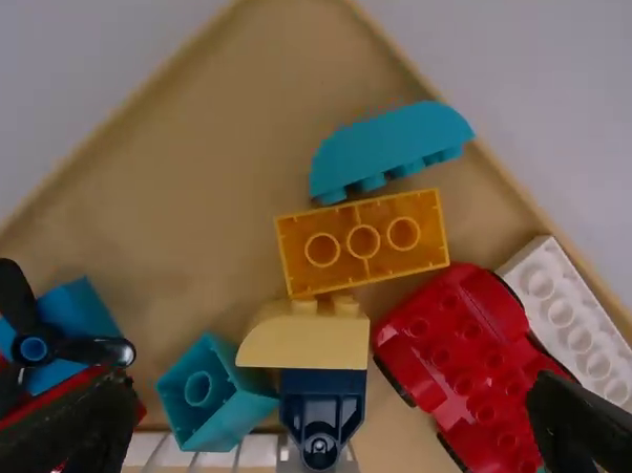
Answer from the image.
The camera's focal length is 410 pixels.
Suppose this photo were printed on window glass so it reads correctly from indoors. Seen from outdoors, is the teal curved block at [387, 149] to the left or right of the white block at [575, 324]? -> right
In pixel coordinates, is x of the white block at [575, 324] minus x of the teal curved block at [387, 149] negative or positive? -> positive
